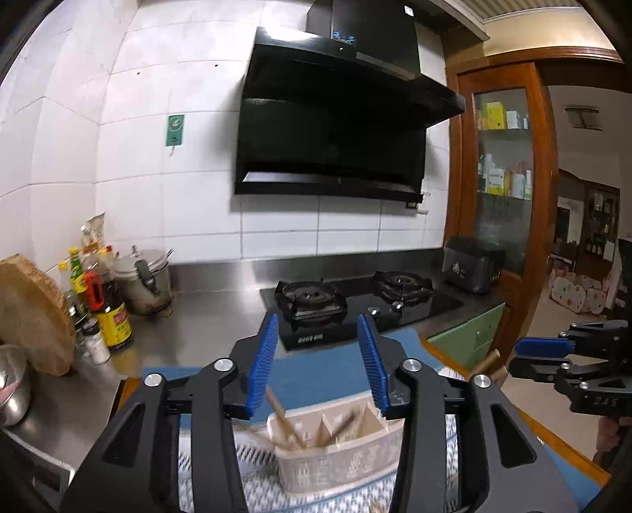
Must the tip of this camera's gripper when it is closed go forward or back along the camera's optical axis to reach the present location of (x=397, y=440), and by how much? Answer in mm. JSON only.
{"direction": "forward", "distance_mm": 93}

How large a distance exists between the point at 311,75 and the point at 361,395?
873 millimetres

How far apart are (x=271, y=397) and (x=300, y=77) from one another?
86.8cm

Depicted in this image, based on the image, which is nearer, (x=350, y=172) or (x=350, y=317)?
(x=350, y=317)

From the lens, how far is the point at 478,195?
117.3cm

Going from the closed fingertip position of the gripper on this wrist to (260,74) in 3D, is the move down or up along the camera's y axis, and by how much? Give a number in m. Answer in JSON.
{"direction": "up", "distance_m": 0.630}

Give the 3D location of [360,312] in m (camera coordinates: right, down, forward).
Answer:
(0.145, 0.197, 0.823)

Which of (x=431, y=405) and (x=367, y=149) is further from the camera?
(x=367, y=149)

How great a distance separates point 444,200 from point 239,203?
1162 mm

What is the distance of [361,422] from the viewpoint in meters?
0.269

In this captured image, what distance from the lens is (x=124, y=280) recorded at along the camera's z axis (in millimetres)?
587

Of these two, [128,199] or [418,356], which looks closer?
[418,356]

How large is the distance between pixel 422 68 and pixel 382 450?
66.08 inches

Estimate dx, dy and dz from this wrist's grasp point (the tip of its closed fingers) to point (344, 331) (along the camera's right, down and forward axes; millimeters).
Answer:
(76, 193, 576)

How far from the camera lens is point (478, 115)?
1035 millimetres

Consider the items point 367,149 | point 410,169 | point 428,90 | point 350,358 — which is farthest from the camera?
point 410,169

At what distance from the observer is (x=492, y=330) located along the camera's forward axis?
96.4 cm

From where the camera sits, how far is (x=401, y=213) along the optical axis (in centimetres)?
121.4

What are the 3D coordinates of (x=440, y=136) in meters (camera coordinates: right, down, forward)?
(0.721, -0.710, 1.198)

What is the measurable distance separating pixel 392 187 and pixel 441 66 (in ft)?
3.313

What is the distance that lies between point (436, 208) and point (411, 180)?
1.117ft

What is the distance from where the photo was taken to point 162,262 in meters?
0.694

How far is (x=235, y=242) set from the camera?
3.093 feet

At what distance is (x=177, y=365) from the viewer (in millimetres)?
479

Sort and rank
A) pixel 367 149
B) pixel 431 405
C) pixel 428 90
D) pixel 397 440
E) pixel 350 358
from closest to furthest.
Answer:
pixel 431 405, pixel 397 440, pixel 350 358, pixel 428 90, pixel 367 149

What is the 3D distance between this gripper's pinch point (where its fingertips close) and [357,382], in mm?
410

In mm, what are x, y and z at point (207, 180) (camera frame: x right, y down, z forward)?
(-429, -289, 835)
